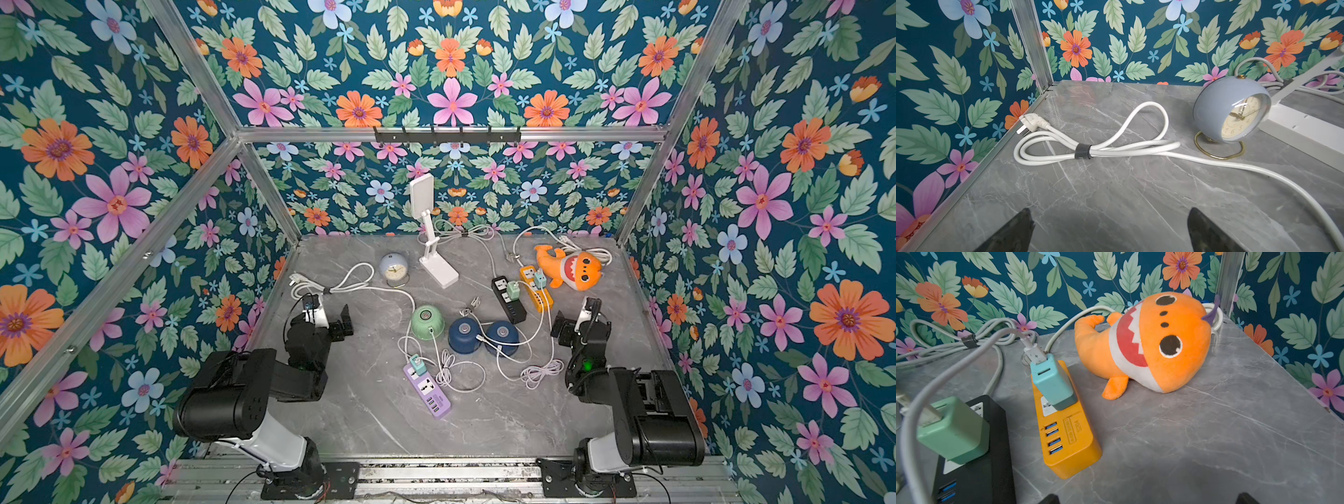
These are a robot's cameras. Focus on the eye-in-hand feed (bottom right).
| TCP aim correction toward the orange shark plush at pixel (x=1155, y=343) (mm) | right: 11, up: 56 |
| the black strip at pixel (x=971, y=489) forward offset from the fingertips along the gripper's pointing direction (mm) | 42 |
| the black strip at pixel (x=971, y=489) left/right from fingers (mm) | left: 150 |
| TCP lateral offset to the orange strip at pixel (x=1070, y=439) (mm) | left: 71 |
| TCP correction for the green adapter at pixel (x=952, y=430) (mm) | left: 156, up: 4 |
| gripper advance needed to reach the orange strip at pixel (x=1070, y=439) (mm) | 76 |
